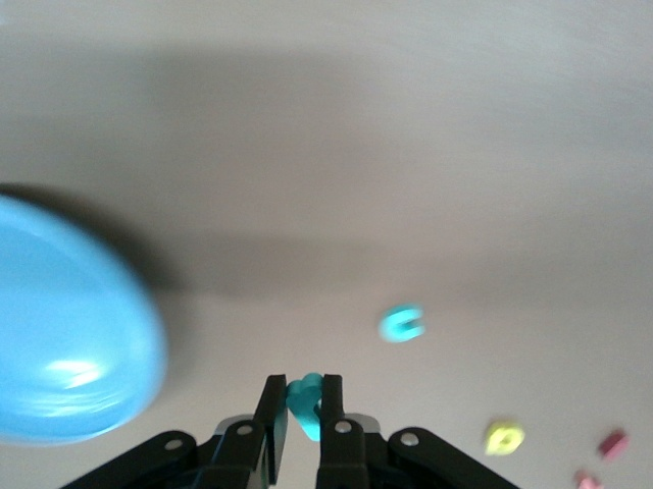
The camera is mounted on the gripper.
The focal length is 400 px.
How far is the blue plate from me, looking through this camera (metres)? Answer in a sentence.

From the look of it, the blue plate is 0.281 m from the camera.

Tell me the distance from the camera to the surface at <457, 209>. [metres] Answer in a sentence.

The surface at <457, 209> lies at roughly 0.237 m from the camera.

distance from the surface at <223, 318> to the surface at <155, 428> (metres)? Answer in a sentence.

The distance separating the surface at <223, 318> and the surface at <155, 428> is roughly 0.135 m.

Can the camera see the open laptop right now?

No.

